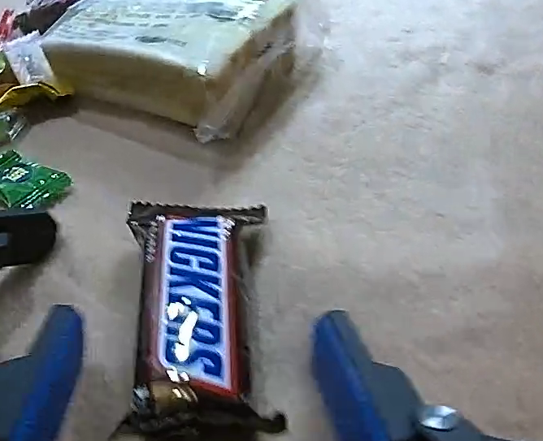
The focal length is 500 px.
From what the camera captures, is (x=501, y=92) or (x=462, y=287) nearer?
(x=462, y=287)

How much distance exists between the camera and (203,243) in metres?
0.132

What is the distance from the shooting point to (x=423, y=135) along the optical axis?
0.187 m

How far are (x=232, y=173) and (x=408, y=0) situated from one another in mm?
175

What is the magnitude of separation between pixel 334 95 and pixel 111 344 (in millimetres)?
137

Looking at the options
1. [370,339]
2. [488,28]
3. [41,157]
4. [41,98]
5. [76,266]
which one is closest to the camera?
[370,339]

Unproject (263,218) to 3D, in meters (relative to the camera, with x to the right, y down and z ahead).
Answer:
(-0.002, -0.001, 0.159)

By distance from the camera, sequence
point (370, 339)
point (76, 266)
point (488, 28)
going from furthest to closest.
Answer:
point (488, 28) > point (76, 266) > point (370, 339)

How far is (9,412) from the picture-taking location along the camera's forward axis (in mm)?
70

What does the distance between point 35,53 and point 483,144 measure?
8.72 inches

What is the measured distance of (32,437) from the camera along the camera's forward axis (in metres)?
0.070

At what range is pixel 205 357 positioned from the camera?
109 millimetres

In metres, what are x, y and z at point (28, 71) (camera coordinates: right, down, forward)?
(-0.124, -0.078, 0.229)

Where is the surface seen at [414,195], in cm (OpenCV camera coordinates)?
(4.9, -0.8, 16.5)

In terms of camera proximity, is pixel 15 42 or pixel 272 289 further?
pixel 15 42

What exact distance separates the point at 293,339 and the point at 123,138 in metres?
0.115

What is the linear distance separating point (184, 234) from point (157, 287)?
0.063 ft

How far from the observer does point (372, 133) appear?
0.189m

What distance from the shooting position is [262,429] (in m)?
0.112

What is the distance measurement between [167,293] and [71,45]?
0.140 m

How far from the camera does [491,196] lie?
16.2 cm

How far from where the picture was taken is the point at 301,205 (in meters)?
0.165

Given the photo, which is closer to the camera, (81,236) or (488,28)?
(81,236)
